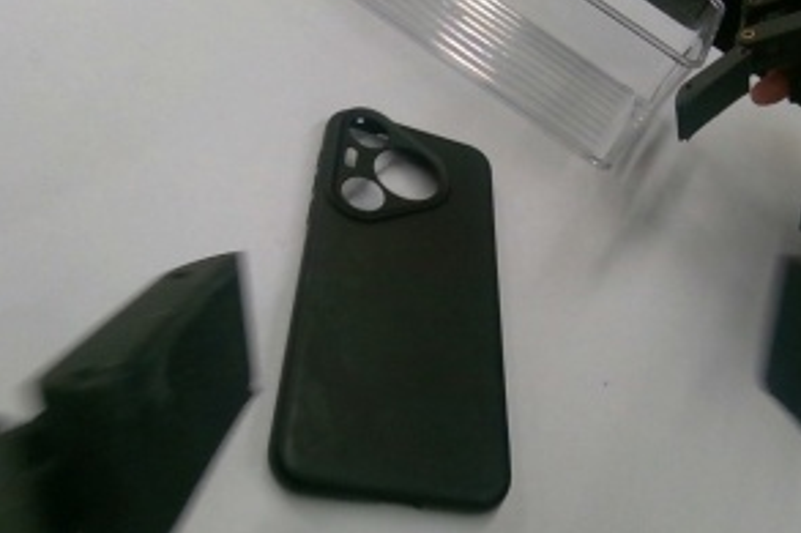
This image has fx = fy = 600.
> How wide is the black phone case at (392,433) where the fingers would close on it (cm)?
7.6 cm.
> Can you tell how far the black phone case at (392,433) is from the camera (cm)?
18.6 cm.
